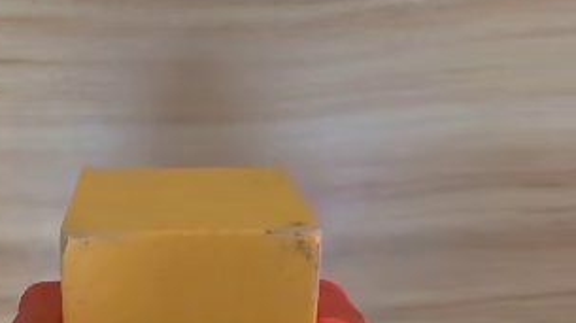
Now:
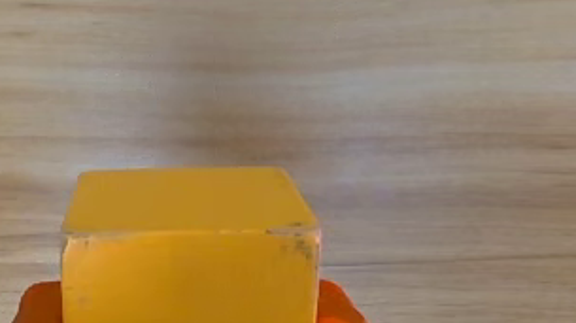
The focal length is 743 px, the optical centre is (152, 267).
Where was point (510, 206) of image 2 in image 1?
[505, 247]
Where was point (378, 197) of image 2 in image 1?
[369, 244]
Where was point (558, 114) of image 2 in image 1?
[549, 151]
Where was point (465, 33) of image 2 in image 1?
[450, 73]
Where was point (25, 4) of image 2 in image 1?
out of view
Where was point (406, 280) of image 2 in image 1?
out of view
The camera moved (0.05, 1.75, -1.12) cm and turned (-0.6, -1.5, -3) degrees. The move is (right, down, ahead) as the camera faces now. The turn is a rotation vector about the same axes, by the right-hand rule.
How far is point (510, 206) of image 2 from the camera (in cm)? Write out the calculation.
Same point in image 1: (505, 247)
Lens distortion: small
Corrected for the turn = (505, 247) rotated by (0.6, 1.5, 3) degrees = (530, 258)
Disparity in y = 258 - 206 = 52 px
Pixels from centre = 258 - 267 = -9 px
Depth = (focal length * move down - pixels from centre * move ahead) / disparity = (743 * 1.75 - (-9) * (-1.12)) / 52 = (1300.25 - 10.08) / 52 = 1290.17 / 52 = 24.8 cm
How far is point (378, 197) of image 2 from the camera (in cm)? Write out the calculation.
Same point in image 1: (369, 244)
Lens distortion: small
Corrected for the turn = (369, 244) rotated by (0.6, 1.5, 3) degrees = (391, 248)
Disparity in y = 248 - 197 = 51 px
Pixels from centre = 248 - 267 = -19 px
Depth = (focal length * move down - pixels from centre * move ahead) / disparity = (743 * 1.75 - (-19) * (-1.12)) / 51 = (1300.25 - 21.28) / 51 = 1278.97 / 51 = 25.1 cm
